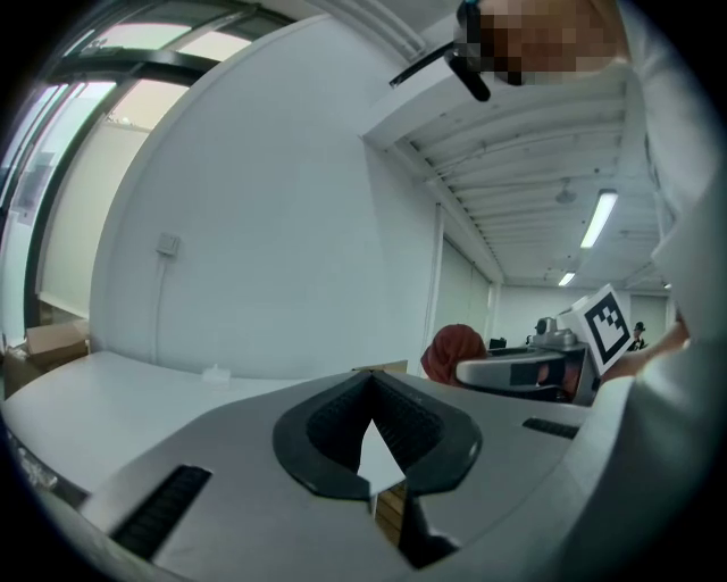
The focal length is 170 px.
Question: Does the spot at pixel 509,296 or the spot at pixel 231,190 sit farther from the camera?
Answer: The spot at pixel 509,296.

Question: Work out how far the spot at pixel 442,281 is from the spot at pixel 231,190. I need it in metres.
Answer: Estimated: 2.53 metres.

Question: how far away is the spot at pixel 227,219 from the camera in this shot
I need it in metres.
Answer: Somewhere near 0.62 metres.

